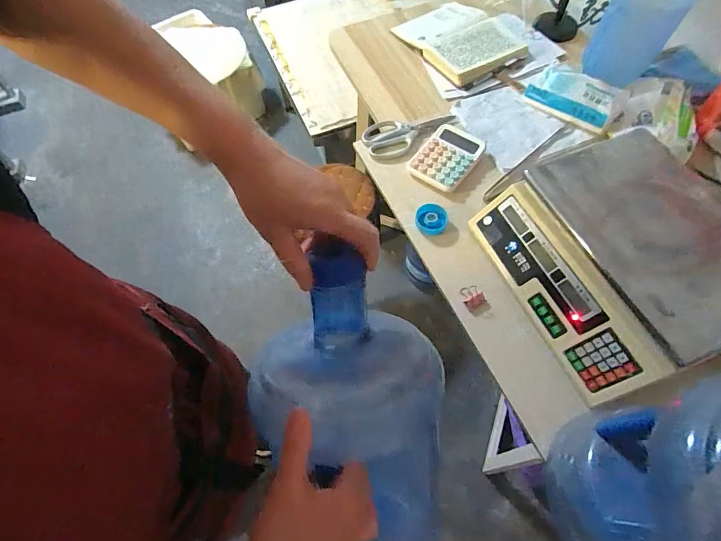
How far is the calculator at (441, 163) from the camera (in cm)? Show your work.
Endpoints: (467, 132), (426, 183)
Real span ~ 13.0 cm
Apparent span = sqrt((467 - 426)**2 + (183 - 132)**2) = 65 px
Focal length ~ 380 px
Distance from the camera = focal length * real span / apparent span = 380 * 13.0 / 65 = 76.0 cm
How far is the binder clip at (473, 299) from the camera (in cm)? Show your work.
Endpoints: (463, 287), (478, 310)
Real span ~ 4.3 cm
Apparent span = sqrt((478 - 463)**2 + (310 - 287)**2) = 27 px
Distance from the camera = focal length * real span / apparent span = 380 * 4.3 / 27 = 60.5 cm
